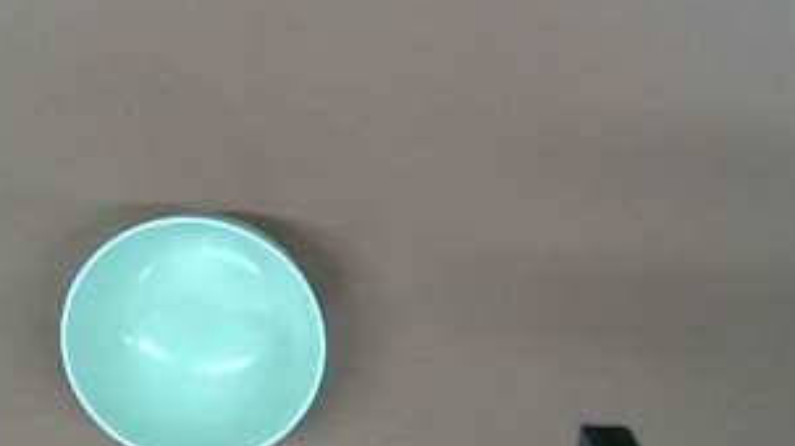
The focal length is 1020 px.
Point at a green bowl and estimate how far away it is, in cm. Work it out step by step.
Position in the image: (195, 329)
Edges: (61, 341), (324, 341)
Apparent size = 324 - 61 = 263 px
Actual size ≈ 13.7 cm
Depth = focal length · actual size / apparent size = 1020 · 13.7 / 263 = 53.1 cm
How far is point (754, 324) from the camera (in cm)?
56.2
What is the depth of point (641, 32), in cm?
53.5
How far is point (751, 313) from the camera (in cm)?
56.1
